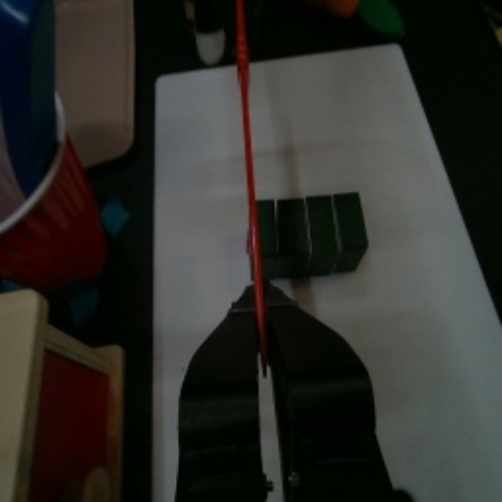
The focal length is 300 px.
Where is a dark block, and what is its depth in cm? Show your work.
Location: (350, 218)
Opposite edges: (338, 232), (365, 232)
Span in the image = 365 − 338 = 27 px
Real span ≈ 1.8 cm
Depth = focal length × real span / span in the image = 300 × 1.8 / 27 = 20.0 cm
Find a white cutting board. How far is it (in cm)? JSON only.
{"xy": [418, 312], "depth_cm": 21.7}
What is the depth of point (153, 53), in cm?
32.8
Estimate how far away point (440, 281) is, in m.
0.22
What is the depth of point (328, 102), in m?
0.29
